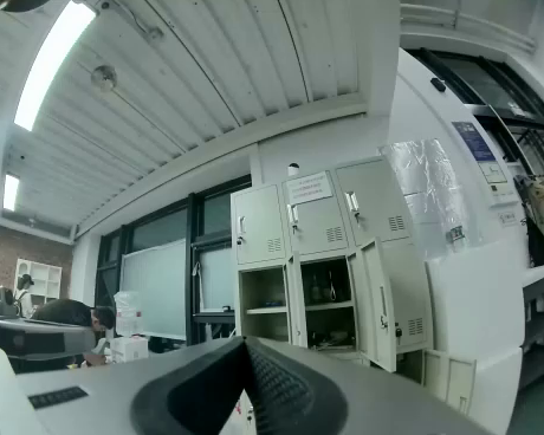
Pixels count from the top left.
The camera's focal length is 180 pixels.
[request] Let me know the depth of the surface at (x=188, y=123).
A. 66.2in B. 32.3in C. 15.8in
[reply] A. 66.2in
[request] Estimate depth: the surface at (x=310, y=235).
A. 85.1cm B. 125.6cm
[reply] A. 85.1cm
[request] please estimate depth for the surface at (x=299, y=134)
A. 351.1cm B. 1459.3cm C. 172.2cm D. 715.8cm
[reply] C. 172.2cm
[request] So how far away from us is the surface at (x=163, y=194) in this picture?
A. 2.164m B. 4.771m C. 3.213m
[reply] A. 2.164m
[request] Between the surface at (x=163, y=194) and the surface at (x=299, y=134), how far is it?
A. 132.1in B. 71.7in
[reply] B. 71.7in
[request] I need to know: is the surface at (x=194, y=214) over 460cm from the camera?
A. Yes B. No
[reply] B. No
